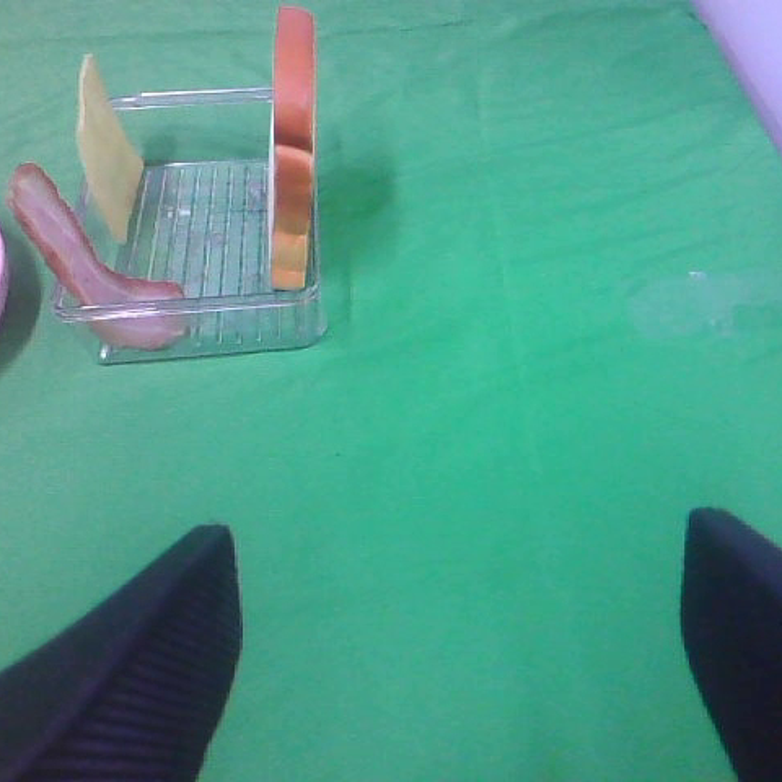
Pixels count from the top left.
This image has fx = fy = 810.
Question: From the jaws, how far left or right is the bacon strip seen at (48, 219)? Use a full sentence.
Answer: Relative to the jaws, the side-to-side position of the bacon strip seen at (48, 219) is 194 mm left.

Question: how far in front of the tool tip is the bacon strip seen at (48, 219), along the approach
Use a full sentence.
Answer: The bacon strip seen at (48, 219) lies ahead of the gripper tips, along the gripper axis, by 309 mm.

